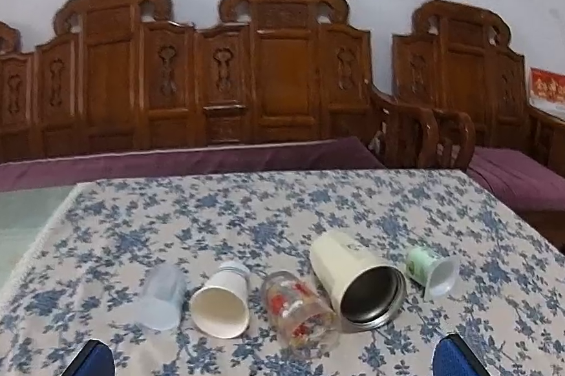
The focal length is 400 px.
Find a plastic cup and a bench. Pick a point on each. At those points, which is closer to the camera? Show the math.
Plastic cup: pixel (163, 296), depth ≈ 47.1 cm
Bench: pixel (160, 101), depth ≈ 149.4 cm
Compare the depths: 47.1 < 149.4
Answer: plastic cup
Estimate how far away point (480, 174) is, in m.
1.188
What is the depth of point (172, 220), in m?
0.743
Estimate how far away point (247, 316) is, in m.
0.461
